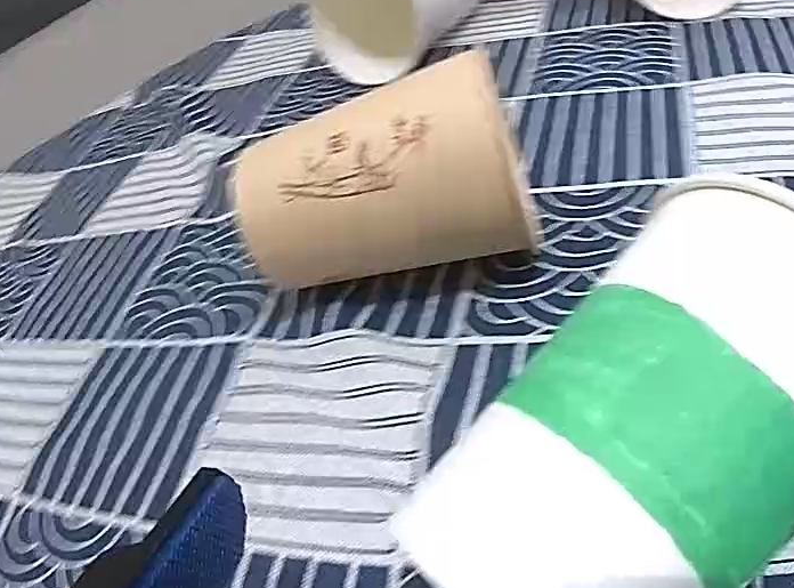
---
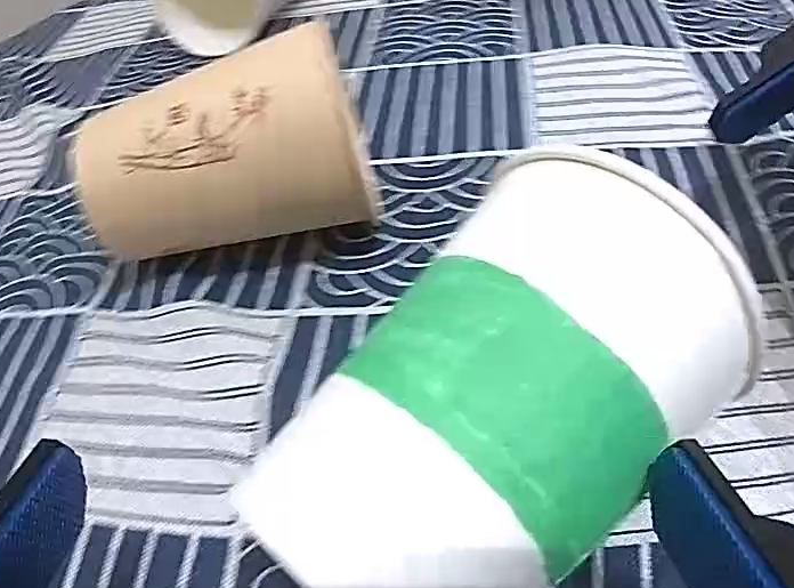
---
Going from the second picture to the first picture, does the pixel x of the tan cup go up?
Yes.

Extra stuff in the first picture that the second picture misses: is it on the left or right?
Left.

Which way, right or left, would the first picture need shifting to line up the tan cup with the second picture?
Left.

